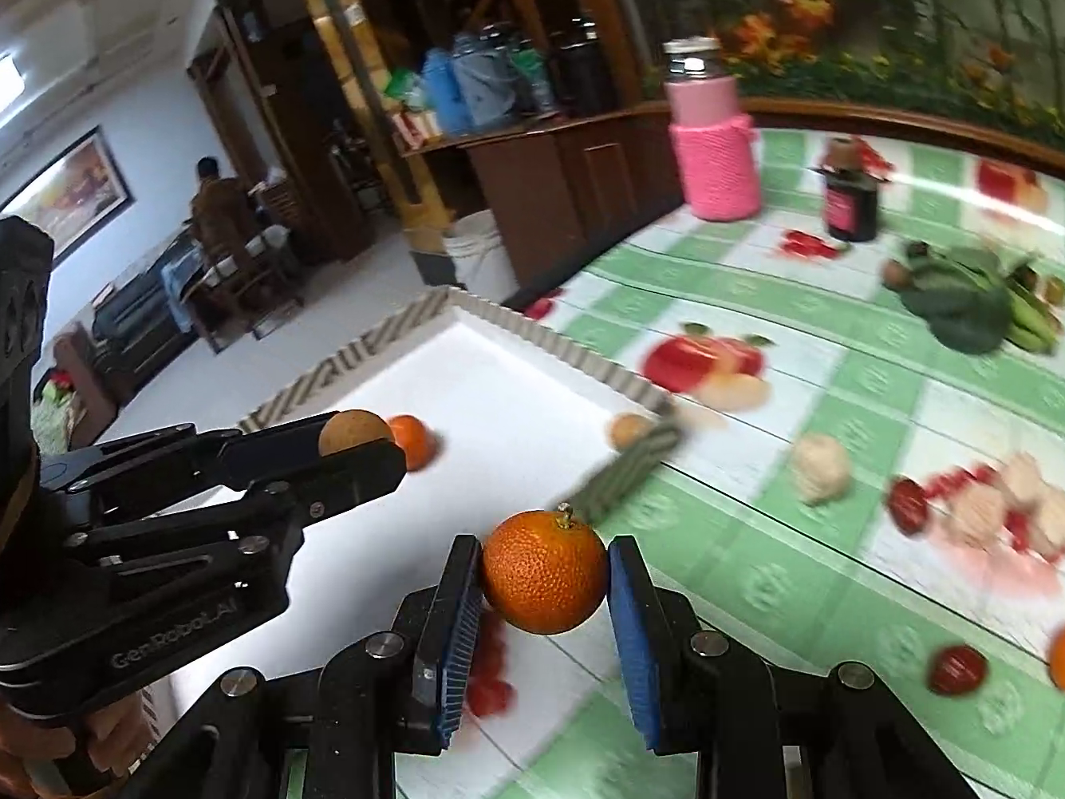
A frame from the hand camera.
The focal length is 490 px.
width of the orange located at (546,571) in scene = 2.9 cm
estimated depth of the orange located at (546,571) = 10.5 cm
